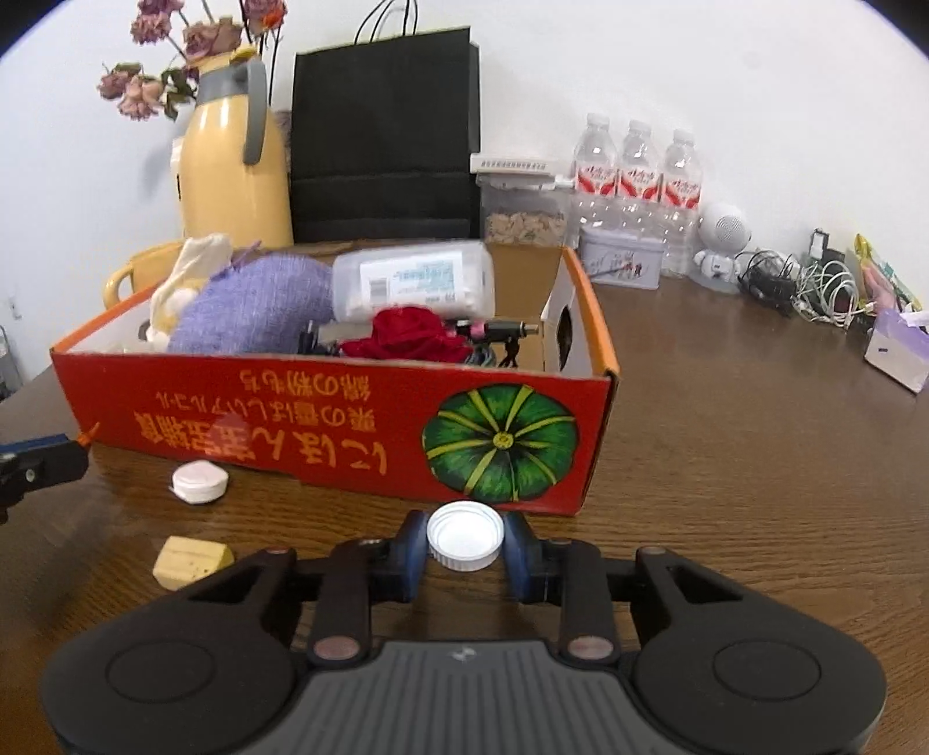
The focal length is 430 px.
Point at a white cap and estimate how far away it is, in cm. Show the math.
Pixel: (463, 531)
Edges: (465, 500), (465, 571)
Size in the image = 571 - 500 = 71 px
Actual size: about 2.4 cm
Distance from the camera = focal length * actual size / size in the image = 430 * 2.4 / 71 = 14.5 cm
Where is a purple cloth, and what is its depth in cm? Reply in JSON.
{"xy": [253, 308], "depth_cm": 20.4}
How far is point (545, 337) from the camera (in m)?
0.328
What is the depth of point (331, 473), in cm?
18.6
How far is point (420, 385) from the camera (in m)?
0.151
